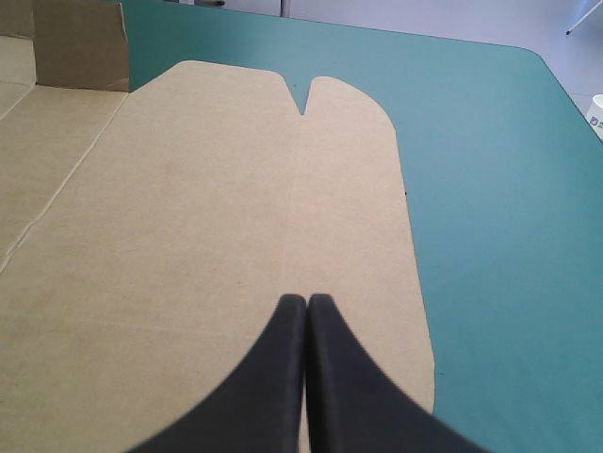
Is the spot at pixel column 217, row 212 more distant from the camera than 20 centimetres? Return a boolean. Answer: true
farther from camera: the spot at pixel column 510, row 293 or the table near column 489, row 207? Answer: the table near column 489, row 207
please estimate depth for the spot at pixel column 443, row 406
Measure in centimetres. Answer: 27.8 centimetres
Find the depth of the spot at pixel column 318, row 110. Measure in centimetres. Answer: 50.9 centimetres
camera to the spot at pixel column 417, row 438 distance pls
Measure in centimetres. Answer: 6.2 centimetres
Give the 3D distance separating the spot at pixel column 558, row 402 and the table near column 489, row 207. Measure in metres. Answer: 0.181 metres
